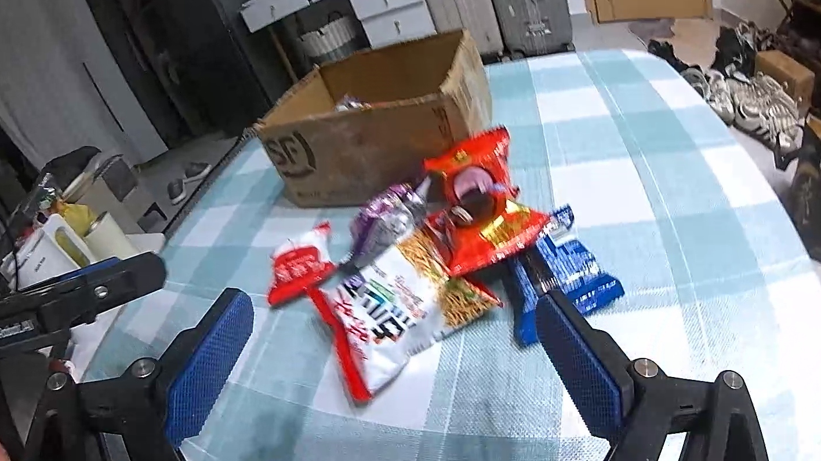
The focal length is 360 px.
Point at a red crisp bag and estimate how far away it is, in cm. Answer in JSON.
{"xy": [475, 163], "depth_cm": 26.6}
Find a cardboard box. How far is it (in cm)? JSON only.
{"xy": [349, 165], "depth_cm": 34.3}
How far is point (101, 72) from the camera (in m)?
2.38
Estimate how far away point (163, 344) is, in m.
0.31
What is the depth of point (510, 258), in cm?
23.3
